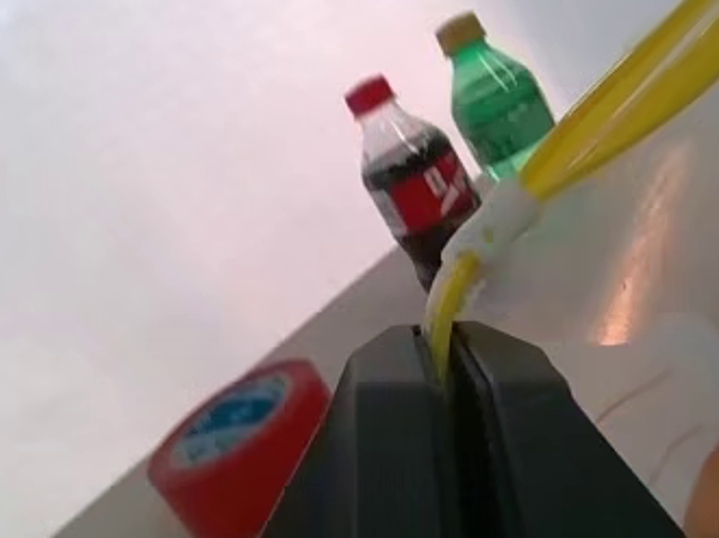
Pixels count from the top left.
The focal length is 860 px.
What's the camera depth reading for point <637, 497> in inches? 2.7 inches
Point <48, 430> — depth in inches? 29.7 inches
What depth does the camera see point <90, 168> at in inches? 30.3 inches
